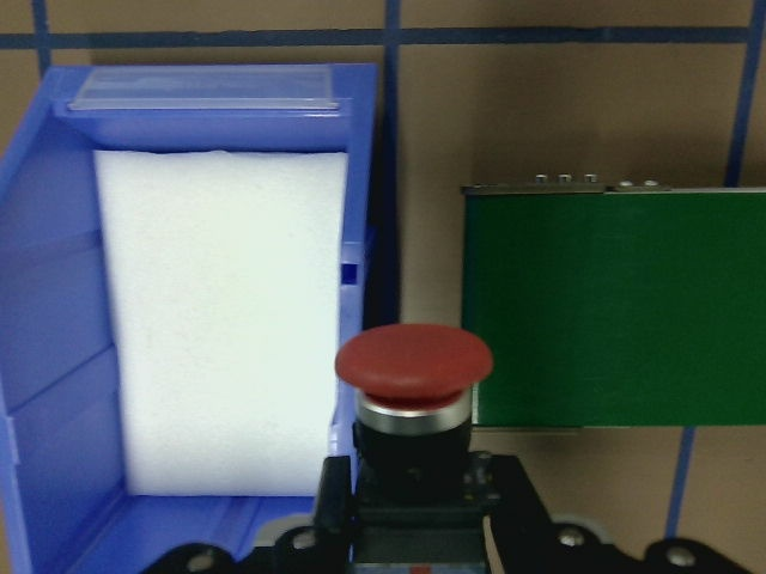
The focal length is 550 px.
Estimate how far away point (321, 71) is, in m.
0.33
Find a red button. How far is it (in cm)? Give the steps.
Pixel: (405, 365)
Edge pixels: (335, 365), (492, 365)
Apparent size = 492 - 335 = 157 px
Real size ~ 4.1 cm
Distance = focal length * real size / apparent size = 550 * 4.1 / 157 = 14.4 cm
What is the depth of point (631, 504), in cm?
45.7
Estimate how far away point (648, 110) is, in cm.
37.9
